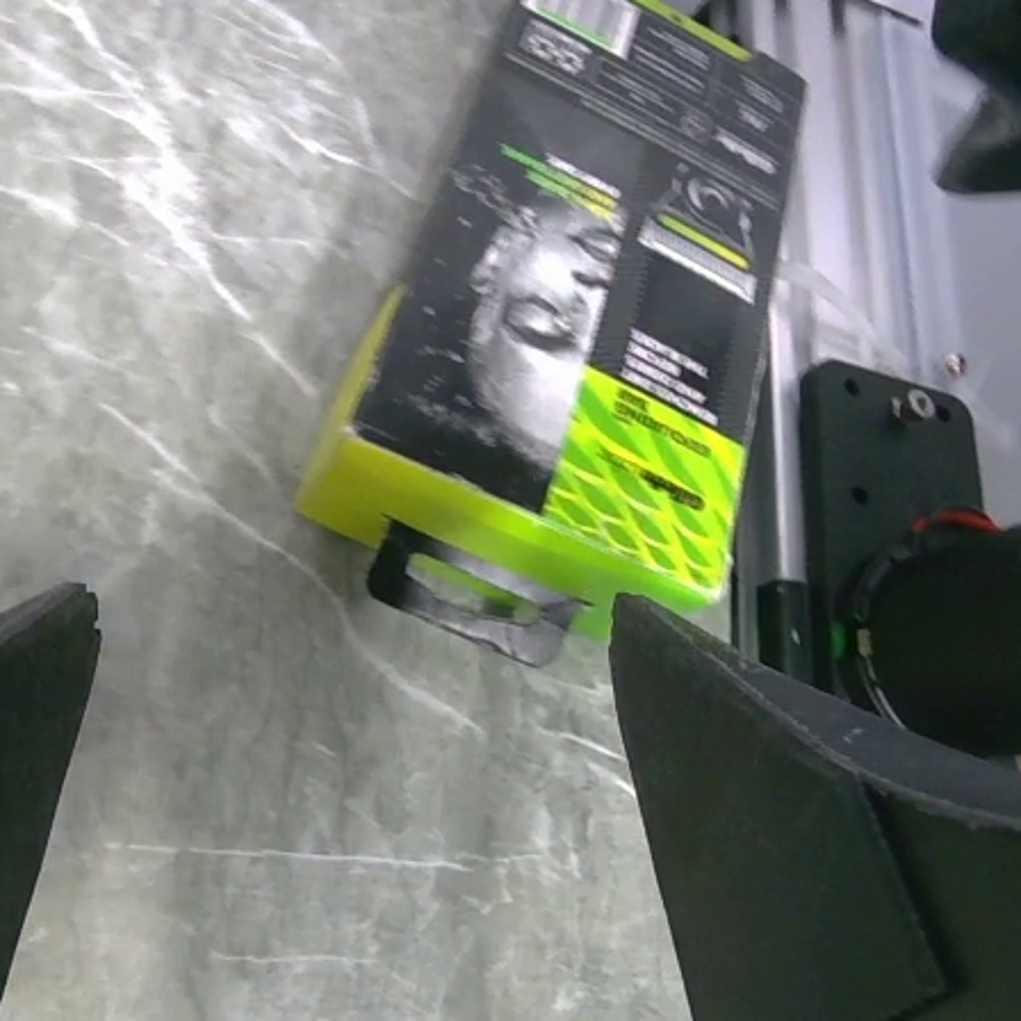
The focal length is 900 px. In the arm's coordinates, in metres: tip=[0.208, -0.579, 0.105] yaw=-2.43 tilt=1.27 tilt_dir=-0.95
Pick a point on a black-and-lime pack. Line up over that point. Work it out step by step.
Black-and-lime pack: pixel (543, 413)
Going straight down, the gripper lands at: (266, 692)
Error right in the image ≈ 0.051 m
Error up in the image ≈ 0.058 m
Image right, in the arm's axes = (cos(yaw), sin(yaw)) = (cos(-2.43), sin(-2.43)) = (-0.757, -0.653)
Image up, in the arm's axes = (-sin(yaw), cos(yaw)) = (0.653, -0.757)
Move = error right * image right + error up * image up = 0.051 * (-0.757, -0.653) + 0.058 * (0.653, -0.757) = (-0.001, -0.077) m
Goal = tip + move = (0.208, -0.579) + (-0.001, -0.077) = (0.207, -0.656) m
Distance to move = sqrt((-0.001)^2 + (-0.077)^2) = 0.077 m
Lined up to begin with (within 0.02 m)? 0.077 >= 0.02, so no
